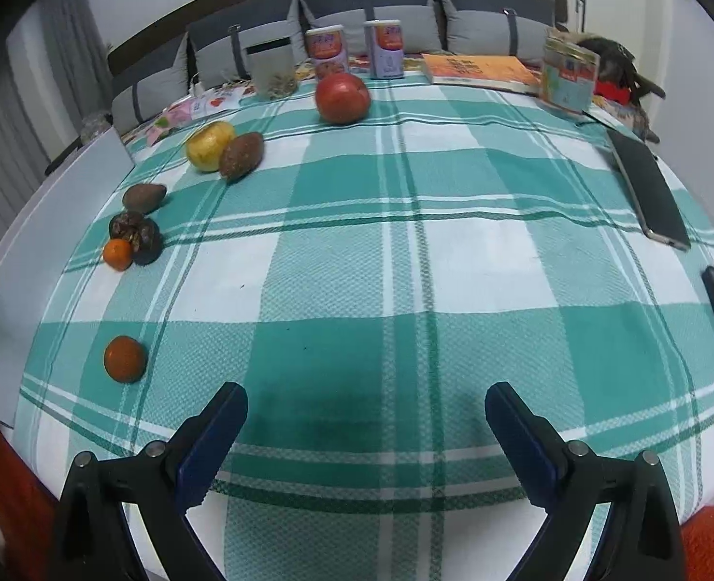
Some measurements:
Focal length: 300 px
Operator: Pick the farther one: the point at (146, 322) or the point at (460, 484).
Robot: point at (146, 322)
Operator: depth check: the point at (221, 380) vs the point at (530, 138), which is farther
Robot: point at (530, 138)
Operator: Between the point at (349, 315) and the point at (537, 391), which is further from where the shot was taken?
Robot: point at (349, 315)
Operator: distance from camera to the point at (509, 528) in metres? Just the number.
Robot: 0.087
